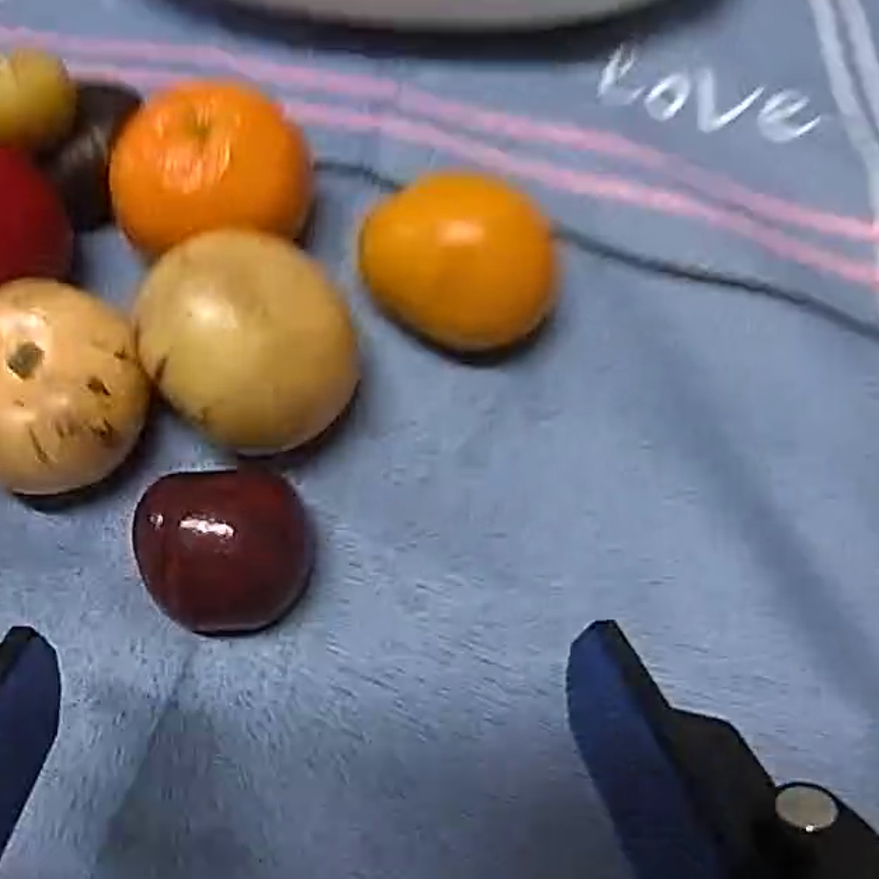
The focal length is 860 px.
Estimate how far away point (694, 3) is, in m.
0.252
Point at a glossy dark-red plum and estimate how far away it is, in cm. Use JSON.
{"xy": [223, 547], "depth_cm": 14.6}
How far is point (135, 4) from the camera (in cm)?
26.7
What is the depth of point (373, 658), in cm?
15.3
